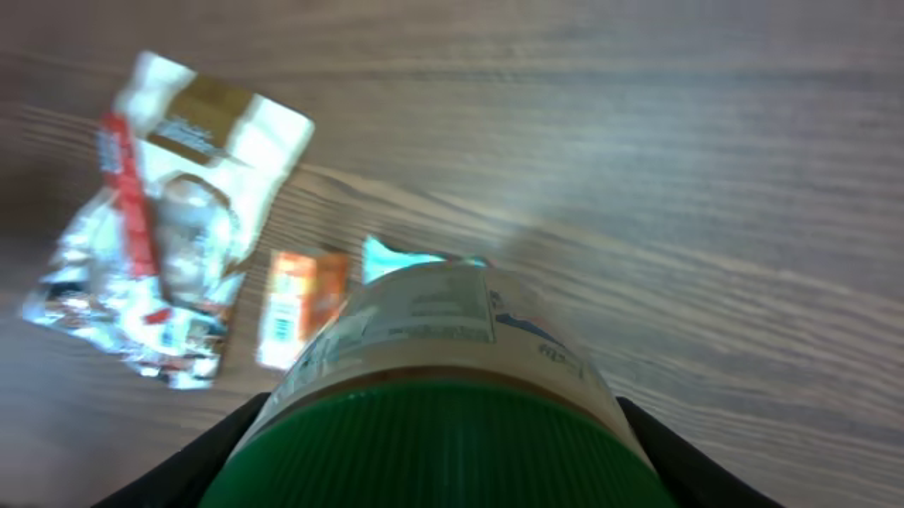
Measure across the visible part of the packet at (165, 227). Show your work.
Physical span ≈ 22.0 cm
Edges: (114, 352), (224, 83)
Apparent span = √((224 − 114)² + (352 − 83)²) = 291 px
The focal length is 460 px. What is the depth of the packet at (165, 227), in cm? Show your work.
Distance = focal length × physical span / apparent span = 460 × 22.0 / 291 = 34.8 cm
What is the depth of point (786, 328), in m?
0.264
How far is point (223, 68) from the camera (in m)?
0.341
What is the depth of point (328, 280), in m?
0.301
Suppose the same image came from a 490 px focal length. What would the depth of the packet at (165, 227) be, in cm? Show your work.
Distance = focal length × physical span / apparent span = 490 × 22.0 / 291 = 37.0 cm
